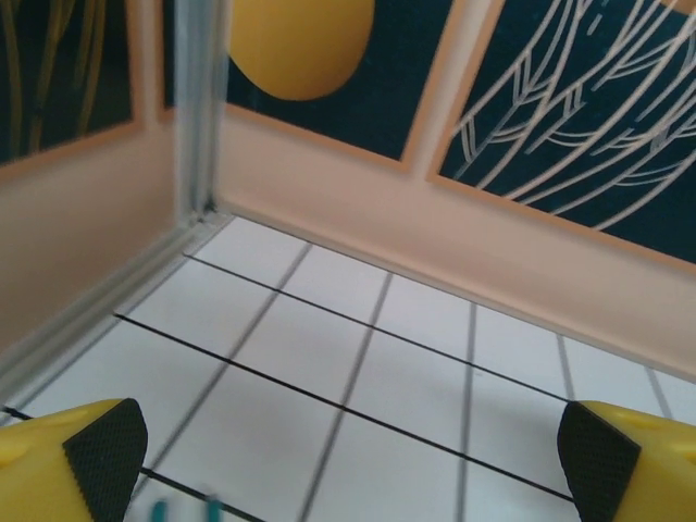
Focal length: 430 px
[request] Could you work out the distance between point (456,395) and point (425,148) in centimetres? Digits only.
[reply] 25.1
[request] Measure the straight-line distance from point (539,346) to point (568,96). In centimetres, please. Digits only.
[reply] 24.9
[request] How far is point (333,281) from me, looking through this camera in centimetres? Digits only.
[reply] 46.1
